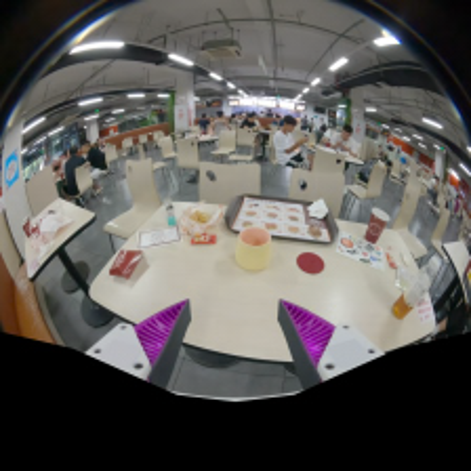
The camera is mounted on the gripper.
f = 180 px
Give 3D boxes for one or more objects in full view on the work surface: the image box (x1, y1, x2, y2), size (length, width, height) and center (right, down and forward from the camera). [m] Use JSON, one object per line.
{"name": "yellow cup", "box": [236, 227, 271, 271], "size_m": [0.096, 0.089, 0.089], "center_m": [0.049, 0.039, 0.510]}

